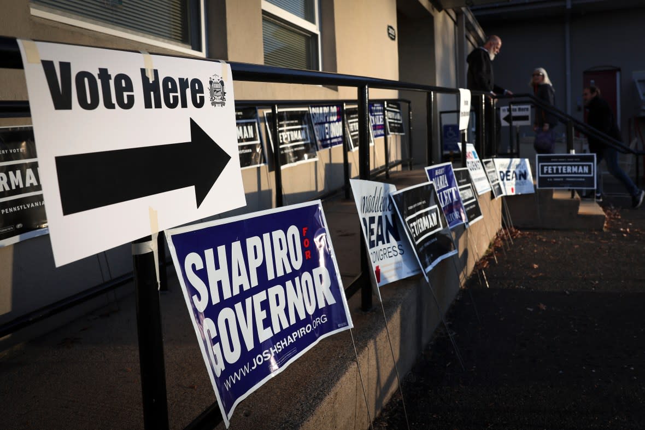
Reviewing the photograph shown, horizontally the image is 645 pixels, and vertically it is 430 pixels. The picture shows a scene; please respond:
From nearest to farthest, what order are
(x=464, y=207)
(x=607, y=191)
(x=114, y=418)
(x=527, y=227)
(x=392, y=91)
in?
(x=114, y=418)
(x=464, y=207)
(x=527, y=227)
(x=392, y=91)
(x=607, y=191)

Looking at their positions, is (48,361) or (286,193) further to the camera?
(286,193)

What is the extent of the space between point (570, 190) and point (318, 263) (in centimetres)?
730

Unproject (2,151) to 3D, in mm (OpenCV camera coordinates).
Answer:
(-1558, -310, 2850)

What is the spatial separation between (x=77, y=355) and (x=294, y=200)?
3.66 meters

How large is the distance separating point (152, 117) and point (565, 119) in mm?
8655

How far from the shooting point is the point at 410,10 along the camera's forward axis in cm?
1248

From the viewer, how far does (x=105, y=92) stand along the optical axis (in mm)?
1286

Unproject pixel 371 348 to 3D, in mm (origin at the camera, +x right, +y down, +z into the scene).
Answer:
(232, 634, 2775)

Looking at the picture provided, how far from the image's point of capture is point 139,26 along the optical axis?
4.17 metres

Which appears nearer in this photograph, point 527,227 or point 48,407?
point 48,407

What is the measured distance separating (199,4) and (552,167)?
553 cm

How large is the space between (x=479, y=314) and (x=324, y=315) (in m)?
2.50

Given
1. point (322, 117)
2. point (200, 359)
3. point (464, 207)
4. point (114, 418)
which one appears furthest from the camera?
point (322, 117)

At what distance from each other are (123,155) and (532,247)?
633 centimetres

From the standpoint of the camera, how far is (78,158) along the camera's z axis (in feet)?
4.04

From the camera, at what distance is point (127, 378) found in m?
2.50

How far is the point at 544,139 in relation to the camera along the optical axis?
9789 millimetres

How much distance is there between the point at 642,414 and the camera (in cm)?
291

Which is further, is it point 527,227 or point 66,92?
point 527,227

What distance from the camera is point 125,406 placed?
2250 millimetres

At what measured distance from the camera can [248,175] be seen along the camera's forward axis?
5.31m

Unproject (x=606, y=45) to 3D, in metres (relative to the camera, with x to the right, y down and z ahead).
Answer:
(10.10, -6.02, 20.83)
